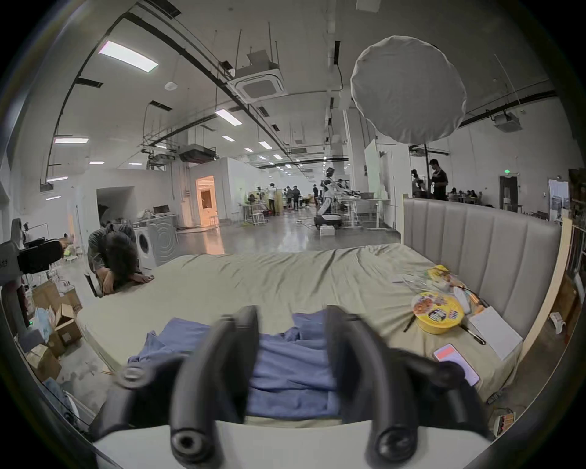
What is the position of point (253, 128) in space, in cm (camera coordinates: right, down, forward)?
(-172.8, -463.5, 653.0)

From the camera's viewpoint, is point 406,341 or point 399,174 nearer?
point 406,341

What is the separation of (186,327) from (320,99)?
7962mm

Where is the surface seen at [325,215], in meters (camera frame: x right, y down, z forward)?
(0.801, -0.490, 4.260)

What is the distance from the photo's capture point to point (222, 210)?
7.203 m

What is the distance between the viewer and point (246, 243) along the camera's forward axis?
3829 mm

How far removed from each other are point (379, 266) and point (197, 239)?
532.2 cm

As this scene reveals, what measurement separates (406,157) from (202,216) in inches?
305.43

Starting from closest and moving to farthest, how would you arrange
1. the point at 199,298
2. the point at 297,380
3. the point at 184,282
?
the point at 297,380, the point at 199,298, the point at 184,282

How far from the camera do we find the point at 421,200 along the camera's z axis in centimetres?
85.9

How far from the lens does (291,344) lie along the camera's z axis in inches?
17.15

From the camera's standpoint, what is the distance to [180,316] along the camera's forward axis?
0.559m

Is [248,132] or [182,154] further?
[248,132]

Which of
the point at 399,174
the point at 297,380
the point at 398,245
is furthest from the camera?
the point at 399,174

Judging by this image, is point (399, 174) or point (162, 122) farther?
point (162, 122)

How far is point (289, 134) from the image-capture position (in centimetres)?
748.3

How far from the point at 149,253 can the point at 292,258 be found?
2.580 m

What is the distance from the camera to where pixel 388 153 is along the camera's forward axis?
313.8 cm

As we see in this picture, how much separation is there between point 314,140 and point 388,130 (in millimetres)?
7317

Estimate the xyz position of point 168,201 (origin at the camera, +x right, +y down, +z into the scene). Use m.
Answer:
(-5.844, -1.541, 6.721)

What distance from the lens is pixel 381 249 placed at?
3.592 feet

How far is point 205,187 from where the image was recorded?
7.171m

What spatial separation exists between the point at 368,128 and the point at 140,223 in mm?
7111
